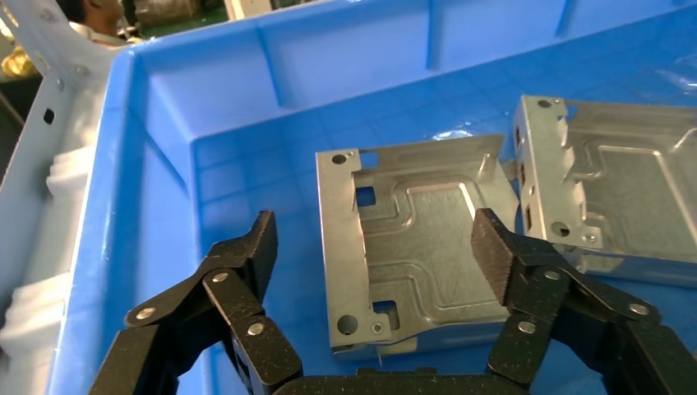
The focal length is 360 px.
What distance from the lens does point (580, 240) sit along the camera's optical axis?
0.570 feet

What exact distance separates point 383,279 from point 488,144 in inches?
4.49

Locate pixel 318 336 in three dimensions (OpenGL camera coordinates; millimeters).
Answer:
(-17, -74, -195)

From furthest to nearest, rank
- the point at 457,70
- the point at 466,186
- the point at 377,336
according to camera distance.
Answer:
the point at 457,70, the point at 466,186, the point at 377,336

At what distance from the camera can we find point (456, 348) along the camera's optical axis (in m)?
0.183

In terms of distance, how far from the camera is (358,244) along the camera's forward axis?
0.633 feet

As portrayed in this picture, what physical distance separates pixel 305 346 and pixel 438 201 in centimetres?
11.7

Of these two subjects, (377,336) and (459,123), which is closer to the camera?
(377,336)

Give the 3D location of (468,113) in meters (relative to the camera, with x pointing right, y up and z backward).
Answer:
(0.099, 0.074, -0.299)

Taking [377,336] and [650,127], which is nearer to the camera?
[377,336]

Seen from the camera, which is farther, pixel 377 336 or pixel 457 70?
pixel 457 70

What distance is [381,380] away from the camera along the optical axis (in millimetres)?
73

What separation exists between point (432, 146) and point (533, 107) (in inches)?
2.72

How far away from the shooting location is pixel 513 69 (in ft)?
1.081

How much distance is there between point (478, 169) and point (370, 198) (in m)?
0.074

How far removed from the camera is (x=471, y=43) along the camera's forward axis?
320mm

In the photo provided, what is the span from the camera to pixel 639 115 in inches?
9.05

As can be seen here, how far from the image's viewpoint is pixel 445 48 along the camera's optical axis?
1.042 feet

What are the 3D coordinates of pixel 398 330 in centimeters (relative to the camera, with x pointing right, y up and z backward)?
(2.4, -6.4, -17.8)

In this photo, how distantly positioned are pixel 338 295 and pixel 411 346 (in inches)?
1.77

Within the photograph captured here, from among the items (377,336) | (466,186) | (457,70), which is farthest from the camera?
(457,70)

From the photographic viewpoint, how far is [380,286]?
7.59 inches

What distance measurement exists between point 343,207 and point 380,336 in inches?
2.97
